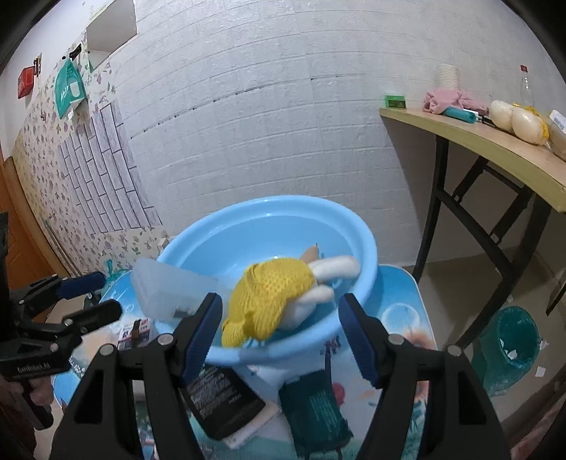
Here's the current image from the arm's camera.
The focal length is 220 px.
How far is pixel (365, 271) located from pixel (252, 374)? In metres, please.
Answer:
Roughly 0.160 metres in a straight line.
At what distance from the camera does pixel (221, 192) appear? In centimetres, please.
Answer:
About 74.6 centimetres from the camera.
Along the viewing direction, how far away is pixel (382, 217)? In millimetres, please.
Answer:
Pixel (382, 217) sits about 736 millimetres away.
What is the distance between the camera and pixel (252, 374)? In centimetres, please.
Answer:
20.1 centimetres, roughly.
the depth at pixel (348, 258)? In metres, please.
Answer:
It's about 0.172 metres away.
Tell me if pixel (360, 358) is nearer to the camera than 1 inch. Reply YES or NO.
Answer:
NO
